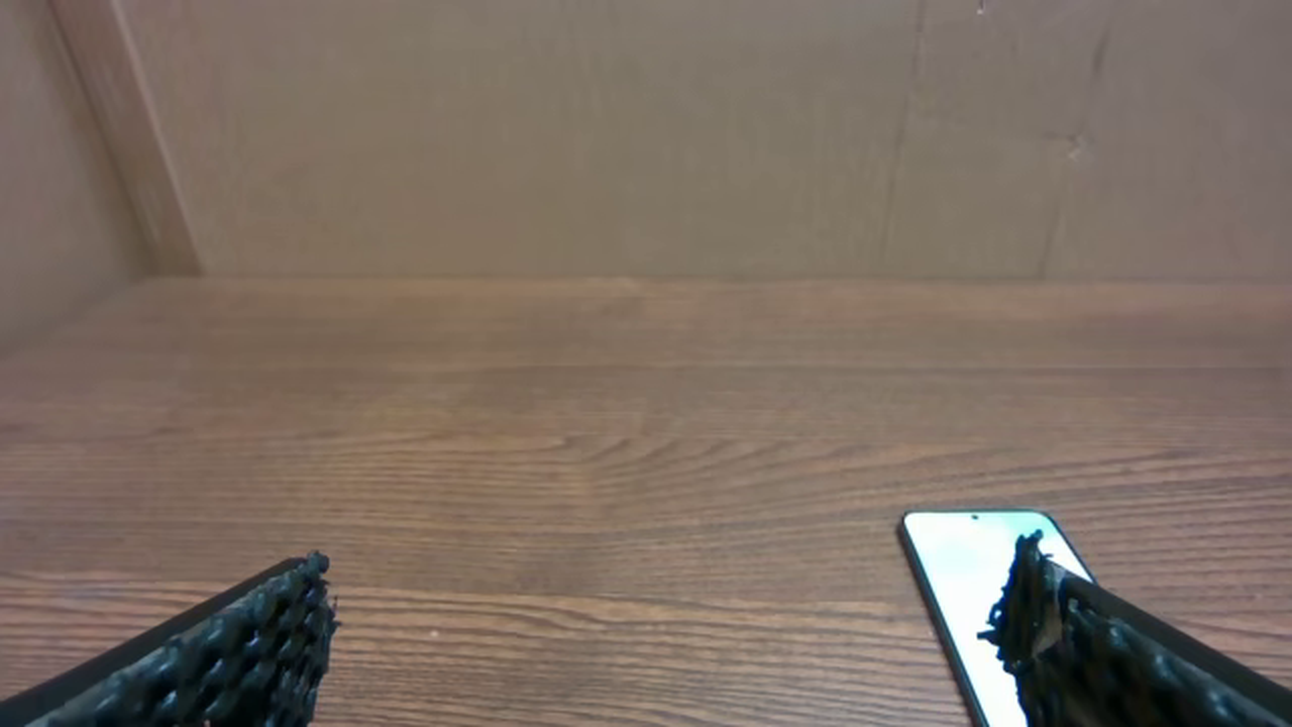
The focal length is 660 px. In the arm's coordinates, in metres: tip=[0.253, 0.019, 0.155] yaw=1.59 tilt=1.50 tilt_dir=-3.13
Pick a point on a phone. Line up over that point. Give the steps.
Phone: at (957, 542)
Going straight down, the gripper lands: below the picture
Gap right in the picture ≈ 0.150 m
Gap up in the picture ≈ 0.166 m
Picture right, in the arm's axes = (cos(yaw), sin(yaw)) = (cos(1.59), sin(1.59)) = (-0.019, 1.000)
Picture up, in the arm's axes = (-sin(yaw), cos(yaw)) = (-1.000, -0.019)
Move = gap right × picture right + gap up × picture up = 0.150 × (-0.019, 1.000) + 0.166 × (-1.000, -0.019) = (-0.169, 0.147) m
Goal = tip + move = (0.253, 0.019) + (-0.169, 0.147) = (0.084, 0.166) m
Length of the move = √((-0.169)² + 0.147²) = 0.224 m
Lined up already (within 0.02 m)? 0.224 ≥ 0.02, so no
